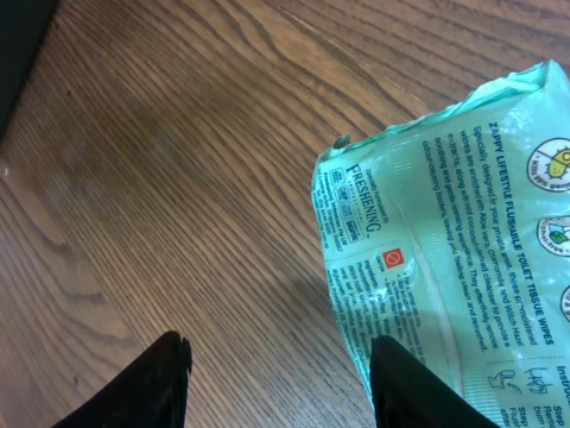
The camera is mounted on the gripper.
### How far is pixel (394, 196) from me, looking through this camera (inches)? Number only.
4.0

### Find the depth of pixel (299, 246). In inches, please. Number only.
5.9

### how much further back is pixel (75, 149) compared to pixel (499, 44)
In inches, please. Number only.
3.8

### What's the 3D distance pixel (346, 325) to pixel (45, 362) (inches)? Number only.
7.7

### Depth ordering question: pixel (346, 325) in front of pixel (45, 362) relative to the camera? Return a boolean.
true

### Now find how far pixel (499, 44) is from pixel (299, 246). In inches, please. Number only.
3.8

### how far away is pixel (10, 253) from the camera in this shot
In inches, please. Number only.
9.6

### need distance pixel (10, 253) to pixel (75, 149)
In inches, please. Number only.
3.4

